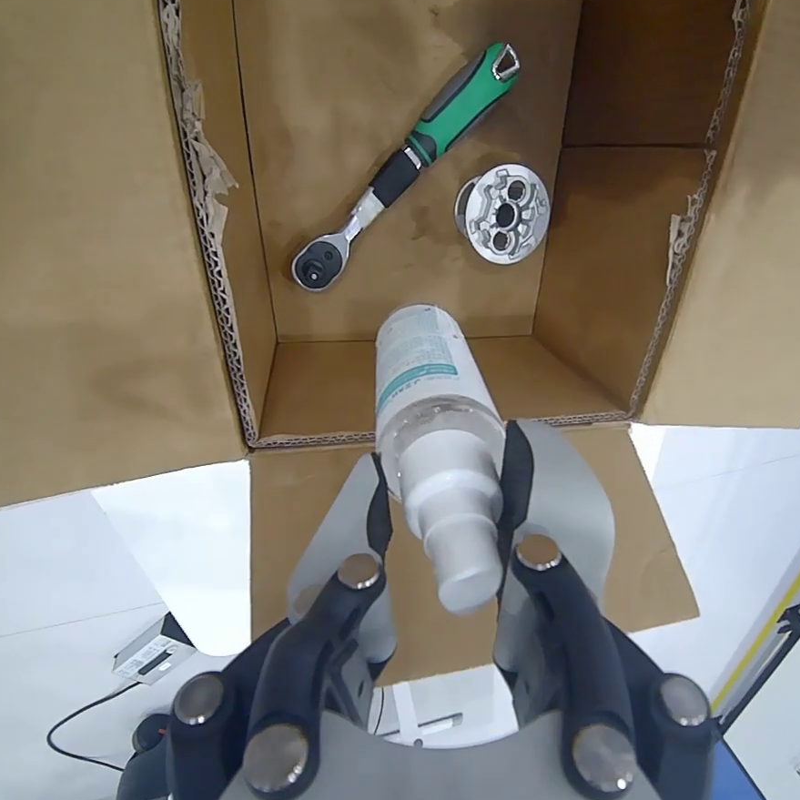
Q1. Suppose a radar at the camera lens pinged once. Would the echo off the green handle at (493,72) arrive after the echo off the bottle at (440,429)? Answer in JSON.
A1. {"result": "yes"}

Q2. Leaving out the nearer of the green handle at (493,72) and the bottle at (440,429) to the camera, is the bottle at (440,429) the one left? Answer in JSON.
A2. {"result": "no"}

